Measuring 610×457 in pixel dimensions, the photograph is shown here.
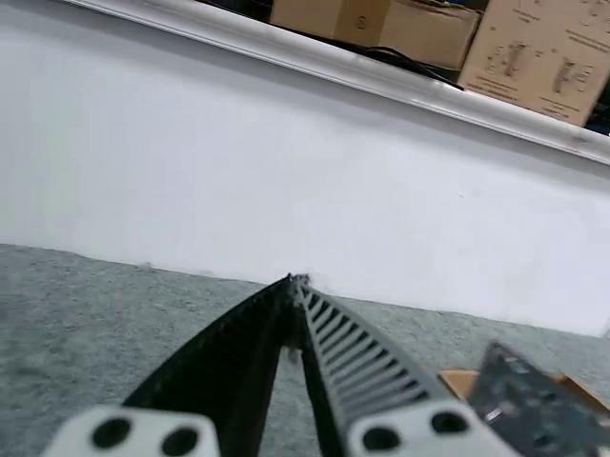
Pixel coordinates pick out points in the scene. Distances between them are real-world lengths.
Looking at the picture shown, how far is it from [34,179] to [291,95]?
0.835 ft

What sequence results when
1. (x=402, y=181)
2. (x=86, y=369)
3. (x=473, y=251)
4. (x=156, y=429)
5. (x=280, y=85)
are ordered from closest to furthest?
(x=156, y=429), (x=86, y=369), (x=280, y=85), (x=402, y=181), (x=473, y=251)

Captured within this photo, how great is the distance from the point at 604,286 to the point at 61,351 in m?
0.677

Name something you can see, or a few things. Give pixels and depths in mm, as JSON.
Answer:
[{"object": "white wall", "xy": [286, 171], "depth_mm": 454}]

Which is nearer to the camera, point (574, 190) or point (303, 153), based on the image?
point (303, 153)

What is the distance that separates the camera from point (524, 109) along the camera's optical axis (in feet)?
1.517

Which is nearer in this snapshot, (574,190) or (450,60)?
(450,60)

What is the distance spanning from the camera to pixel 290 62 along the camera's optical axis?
0.402 m

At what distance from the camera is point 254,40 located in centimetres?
38.2

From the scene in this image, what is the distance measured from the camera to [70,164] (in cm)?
40.5

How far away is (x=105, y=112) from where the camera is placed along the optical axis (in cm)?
39.5

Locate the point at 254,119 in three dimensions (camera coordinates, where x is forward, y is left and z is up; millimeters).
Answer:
(426, 48, 110)

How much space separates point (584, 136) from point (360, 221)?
0.270 meters

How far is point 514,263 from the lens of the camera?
22.24 inches

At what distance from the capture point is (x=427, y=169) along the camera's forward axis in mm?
488

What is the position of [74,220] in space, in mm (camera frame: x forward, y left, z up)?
(425, 225, 10)

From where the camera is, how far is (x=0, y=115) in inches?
14.84

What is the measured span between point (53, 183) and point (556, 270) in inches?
24.12
